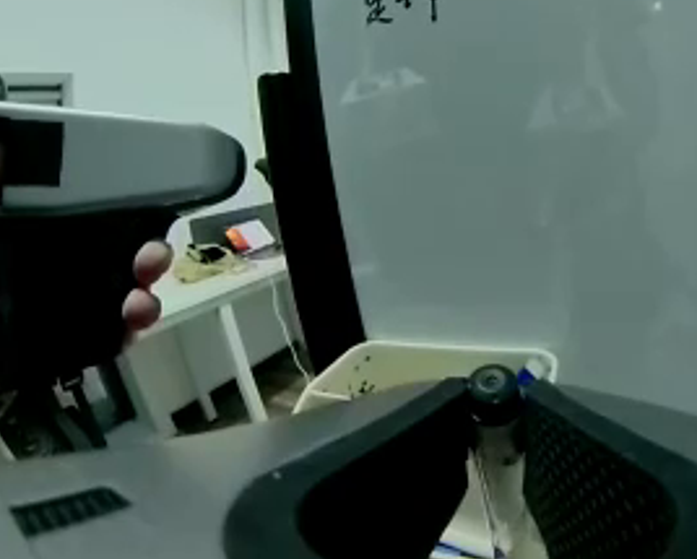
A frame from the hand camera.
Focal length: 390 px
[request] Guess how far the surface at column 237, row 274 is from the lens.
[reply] about 1.86 m
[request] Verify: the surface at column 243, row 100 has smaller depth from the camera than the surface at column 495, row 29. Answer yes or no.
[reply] no
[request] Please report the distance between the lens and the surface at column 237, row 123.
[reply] about 2.50 m
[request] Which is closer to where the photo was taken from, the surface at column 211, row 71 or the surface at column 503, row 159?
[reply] the surface at column 503, row 159
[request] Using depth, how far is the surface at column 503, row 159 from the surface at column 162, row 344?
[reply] about 2.34 m
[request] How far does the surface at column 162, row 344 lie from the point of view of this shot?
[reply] about 2.21 m
